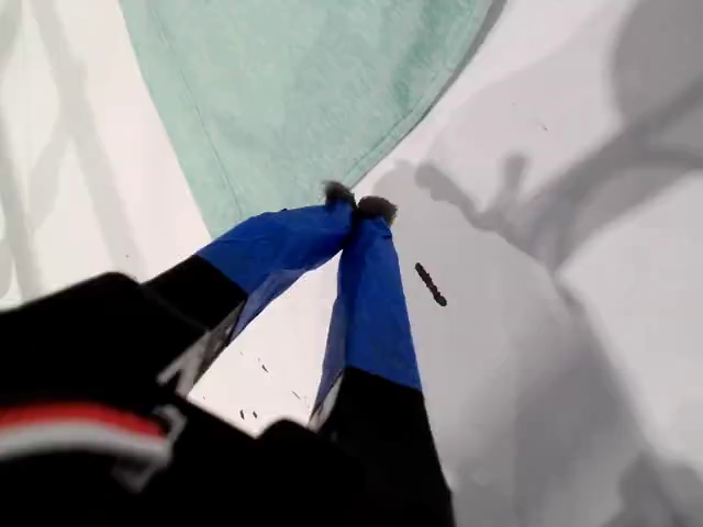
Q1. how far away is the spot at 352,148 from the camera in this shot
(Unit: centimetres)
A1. 22.2 centimetres

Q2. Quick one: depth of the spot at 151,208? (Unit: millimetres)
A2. 320 millimetres

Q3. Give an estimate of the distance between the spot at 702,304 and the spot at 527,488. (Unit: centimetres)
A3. 8.4 centimetres

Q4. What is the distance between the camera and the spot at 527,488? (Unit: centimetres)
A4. 18.9 centimetres

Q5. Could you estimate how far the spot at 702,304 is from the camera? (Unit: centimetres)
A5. 15.2 centimetres

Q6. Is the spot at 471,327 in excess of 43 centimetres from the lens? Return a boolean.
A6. false

